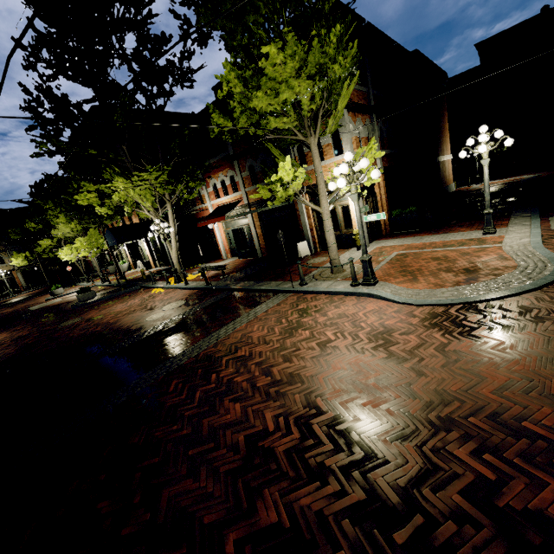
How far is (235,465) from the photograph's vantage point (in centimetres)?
347

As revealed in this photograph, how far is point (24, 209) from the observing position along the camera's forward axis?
37.8 meters

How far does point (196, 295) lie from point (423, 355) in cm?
996

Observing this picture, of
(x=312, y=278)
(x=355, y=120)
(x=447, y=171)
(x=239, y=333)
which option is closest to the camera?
(x=239, y=333)

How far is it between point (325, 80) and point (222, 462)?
8.70m

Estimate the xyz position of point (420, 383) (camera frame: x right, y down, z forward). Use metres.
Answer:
(2.10, 1.56, 4.05)

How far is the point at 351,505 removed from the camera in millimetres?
2729

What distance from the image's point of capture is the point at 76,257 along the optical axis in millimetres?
26172

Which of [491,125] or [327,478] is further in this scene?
[491,125]

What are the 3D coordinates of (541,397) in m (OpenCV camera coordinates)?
(3.22, 1.47, 3.37)

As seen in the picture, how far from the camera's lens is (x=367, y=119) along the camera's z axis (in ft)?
43.3

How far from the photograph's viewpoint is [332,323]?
6.59 metres

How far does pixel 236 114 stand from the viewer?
7824mm

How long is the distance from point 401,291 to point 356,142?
8214 millimetres

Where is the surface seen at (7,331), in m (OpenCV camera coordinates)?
(-14.67, 2.99, 15.07)

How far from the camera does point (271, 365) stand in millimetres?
5461

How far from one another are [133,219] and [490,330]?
28.0 metres

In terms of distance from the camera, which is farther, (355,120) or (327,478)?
(355,120)

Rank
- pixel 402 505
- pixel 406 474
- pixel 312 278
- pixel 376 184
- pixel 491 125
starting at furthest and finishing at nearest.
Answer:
pixel 491 125 → pixel 376 184 → pixel 312 278 → pixel 406 474 → pixel 402 505

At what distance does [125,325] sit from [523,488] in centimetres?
1155

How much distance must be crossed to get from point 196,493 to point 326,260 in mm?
10331

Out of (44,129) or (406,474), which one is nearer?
(406,474)

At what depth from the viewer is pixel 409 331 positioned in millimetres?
5477
